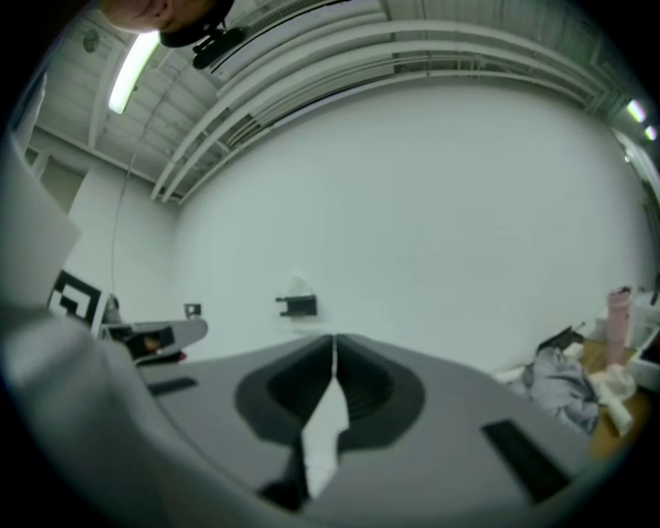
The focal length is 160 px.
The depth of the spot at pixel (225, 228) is 43.8in.
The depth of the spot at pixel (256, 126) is 45.3in.
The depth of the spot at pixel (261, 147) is 47.0in.
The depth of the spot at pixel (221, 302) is 38.3in.
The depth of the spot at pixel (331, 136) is 35.4in.
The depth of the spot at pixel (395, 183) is 26.9in.
